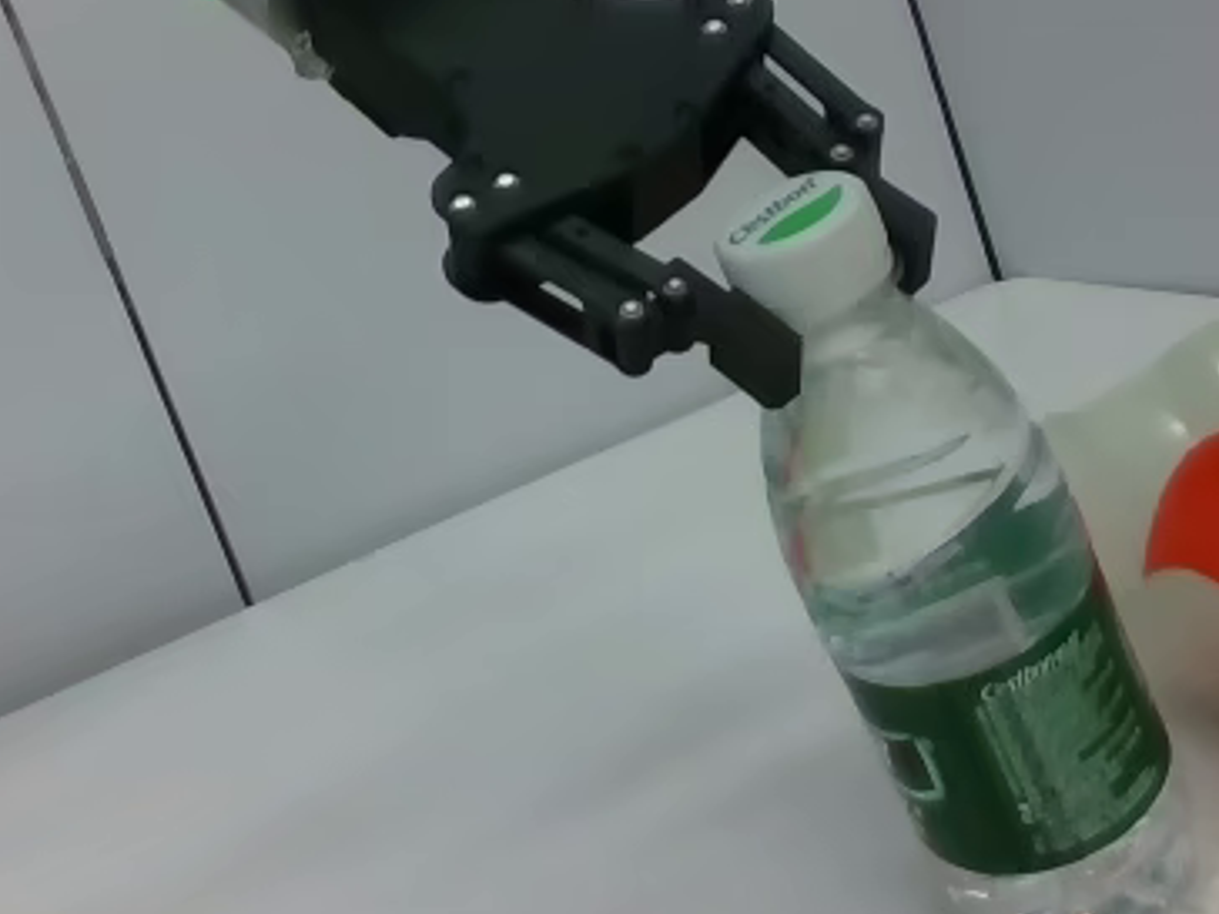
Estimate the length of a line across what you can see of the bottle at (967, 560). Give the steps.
Physical size ≈ 5.8 cm
Edges: (816, 625), (1075, 514)
Apparent size = √((1075 - 816)² + (625 - 514)²) = 282 px
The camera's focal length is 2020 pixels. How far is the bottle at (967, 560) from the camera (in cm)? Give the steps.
Depth = focal length · physical size / apparent size = 2020 · 5.8 / 282 = 41.5 cm
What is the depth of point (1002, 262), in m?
1.017
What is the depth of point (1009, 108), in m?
0.959
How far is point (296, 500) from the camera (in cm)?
92.5
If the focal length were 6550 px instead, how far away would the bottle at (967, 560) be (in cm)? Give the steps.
Depth = focal length · physical size / apparent size = 6550 · 5.8 / 282 = 134.7 cm
